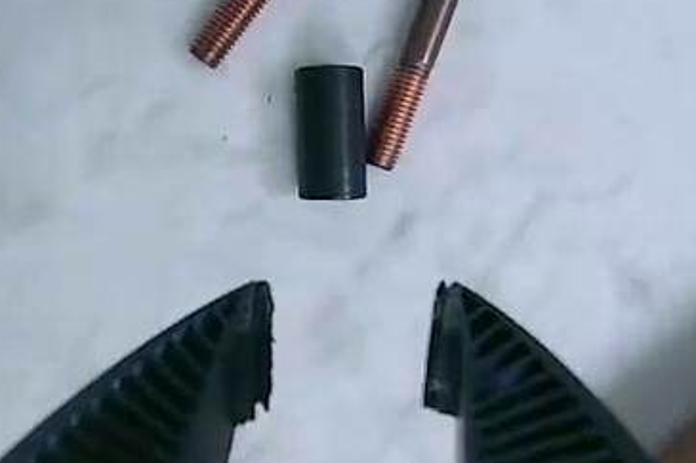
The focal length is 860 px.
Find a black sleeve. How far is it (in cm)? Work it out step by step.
Location: (332, 132)
Edge pixels: (330, 65), (330, 199)
Size in the image = 199 - 65 = 134 px
Physical size: about 3.4 cm
Depth = focal length * physical size / size in the image = 860 * 3.4 / 134 = 21.8 cm
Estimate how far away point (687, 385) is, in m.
0.26
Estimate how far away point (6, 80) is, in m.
0.22
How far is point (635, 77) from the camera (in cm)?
25.4
